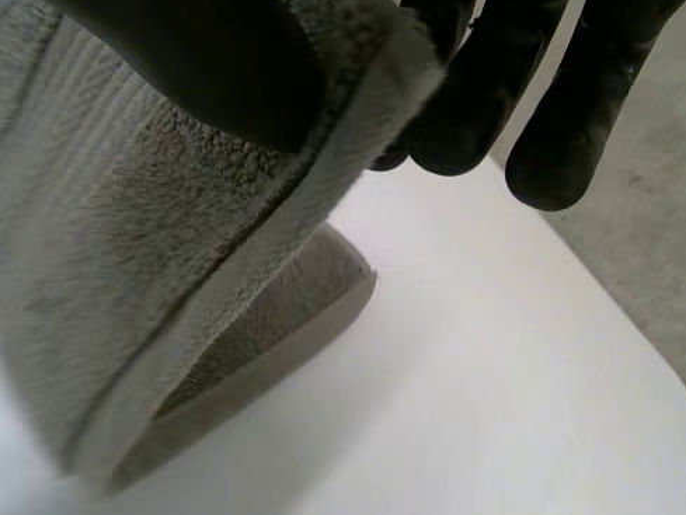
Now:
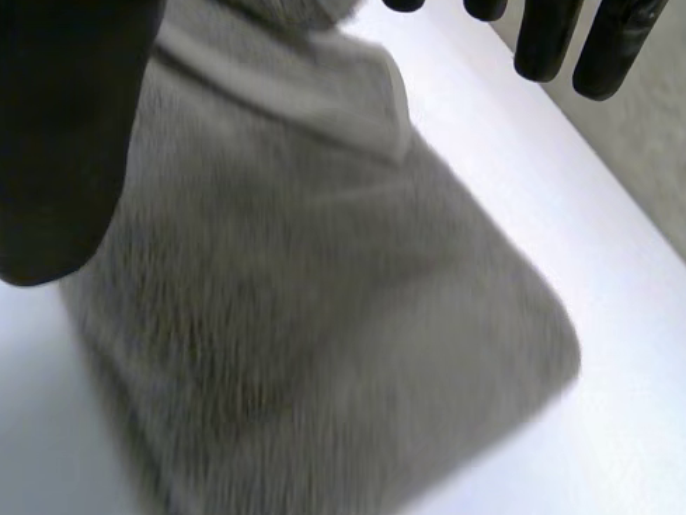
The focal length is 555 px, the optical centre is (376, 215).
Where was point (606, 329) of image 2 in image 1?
[378, 195]
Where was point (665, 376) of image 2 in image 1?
[434, 232]
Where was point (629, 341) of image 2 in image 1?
[401, 205]
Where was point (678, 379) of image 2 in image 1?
[448, 235]
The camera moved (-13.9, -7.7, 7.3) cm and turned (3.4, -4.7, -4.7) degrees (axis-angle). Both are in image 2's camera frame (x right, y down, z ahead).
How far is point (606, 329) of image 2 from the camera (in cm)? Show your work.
Same point in image 1: (378, 195)
Lens distortion: small
Without the rotation = (378, 195) rotated by (-3.4, 4.7, 4.7) degrees = (424, 230)
Shift in x = 424 − 606 = -182 px
Pixels from centre = 424 − 376 = 48 px
Depth = (focal length × move right − pixels from centre × move ahead) / shift = (555 × (-13.9) − 48 × 7.3) / (-182) = (-7714.5 − 350.4) / (-182) = -8064.9 / (-182) = 44.3 cm
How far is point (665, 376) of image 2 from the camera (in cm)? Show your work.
Same point in image 1: (434, 232)
Lens distortion: small
Without the rotation = (434, 232) rotated by (-3.4, 4.7, 4.7) degrees = (478, 272)
Shift in x = 478 − 665 = -187 px
Pixels from centre = 478 − 376 = 102 px
Depth = (focal length × move right − pixels from centre × move ahead) / shift = (555 × (-13.9) − 102 × 7.3) / (-187) = (-7714.5 − 744.6) / (-187) = -8459.1 / (-187) = 45.2 cm
